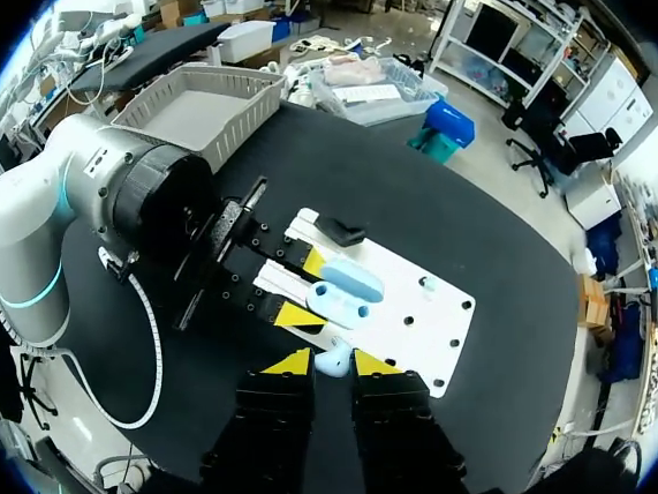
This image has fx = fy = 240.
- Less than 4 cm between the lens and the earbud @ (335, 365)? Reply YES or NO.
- NO
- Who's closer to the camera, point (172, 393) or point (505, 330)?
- Point (172, 393)
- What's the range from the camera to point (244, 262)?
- 31.6 cm
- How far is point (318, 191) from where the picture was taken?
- 37.3 cm
